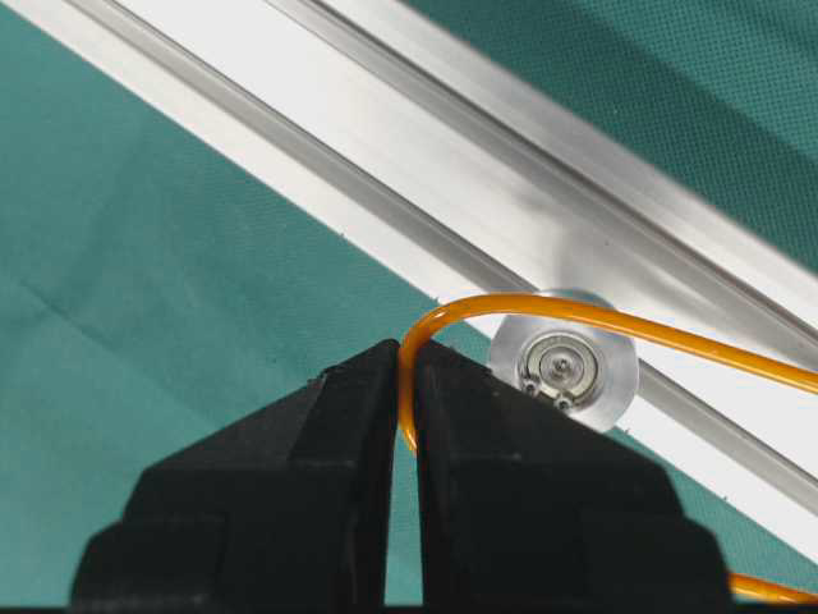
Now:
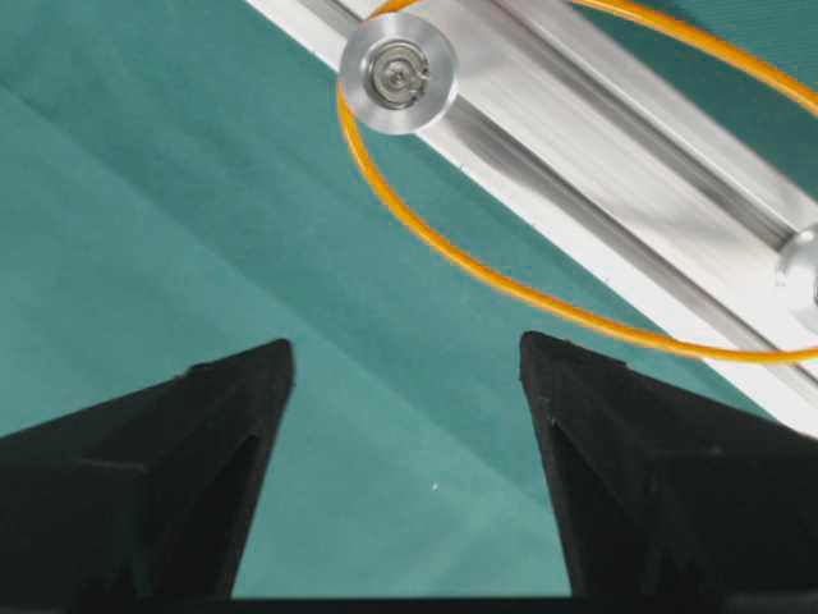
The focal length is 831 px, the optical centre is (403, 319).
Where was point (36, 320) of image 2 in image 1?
hidden
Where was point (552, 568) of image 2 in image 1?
out of view
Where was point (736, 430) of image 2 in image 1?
on the gripper
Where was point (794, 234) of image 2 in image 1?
out of view
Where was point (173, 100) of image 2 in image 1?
[262, 321]
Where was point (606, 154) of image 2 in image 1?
out of view
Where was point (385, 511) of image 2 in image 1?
out of view
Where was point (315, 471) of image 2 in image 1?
out of view
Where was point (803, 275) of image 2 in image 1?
out of view
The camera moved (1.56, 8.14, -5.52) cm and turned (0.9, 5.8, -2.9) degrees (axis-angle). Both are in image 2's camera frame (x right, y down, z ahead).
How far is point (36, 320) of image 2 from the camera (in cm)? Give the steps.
Match in image 1: hidden, so can't triangulate
Depth ≈ 33.6 cm
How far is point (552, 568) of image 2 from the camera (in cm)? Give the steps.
Match in image 1: out of view, so can't triangulate
Depth ≈ 33.0 cm
